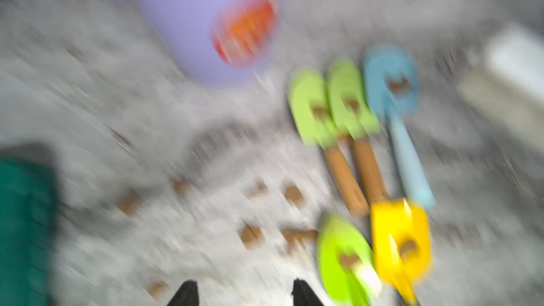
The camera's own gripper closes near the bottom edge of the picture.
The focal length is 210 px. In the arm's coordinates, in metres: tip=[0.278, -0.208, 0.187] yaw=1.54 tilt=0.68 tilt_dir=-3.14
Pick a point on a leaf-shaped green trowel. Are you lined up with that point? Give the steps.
Leaf-shaped green trowel: at (349, 277)
Where the gripper would land if lowered vertically: (251, 248)
Offset right in the image: about 0.121 m
Offset up in the image: about -0.032 m
Image right, in the arm's axes = (cos(yaw), sin(yaw)) = (cos(1.54), sin(1.54)) = (0.031, 1.000)
Image up, in the arm's axes = (-sin(yaw), cos(yaw)) = (-1.000, 0.031)
Move = offset right * image right + offset up * image up = 0.121 * (0.031, 1.000) + (-0.032) * (-1.000, 0.031) = (0.036, 0.120) m
New position = tip + move = (0.278, -0.208) + (0.036, 0.120) = (0.314, -0.088) m
Distance to move = sqrt(0.036^2 + 0.120^2) = 0.125 m
Lined up (within 0.02 m)? 0.125 >= 0.02, so no
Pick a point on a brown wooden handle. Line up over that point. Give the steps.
Brown wooden handle: at (339, 167)
Where the gripper would land if lowered vertically: (251, 248)
Offset right in the image: about 0.110 m
Offset up in the image: about 0.092 m
Image right, in the arm's axes = (cos(yaw), sin(yaw)) = (cos(1.54), sin(1.54)) = (0.031, 1.000)
Image up, in the arm's axes = (-sin(yaw), cos(yaw)) = (-1.000, 0.031)
Move = offset right * image right + offset up * image up = 0.110 * (0.031, 1.000) + 0.092 * (-1.000, 0.031) = (-0.089, 0.113) m
New position = tip + move = (0.278, -0.208) + (-0.089, 0.113) = (0.189, -0.095) m
Distance to move = sqrt((-0.089)^2 + 0.113^2) = 0.144 m
Already lined up (within 0.02 m)? 0.144 >= 0.02, so no
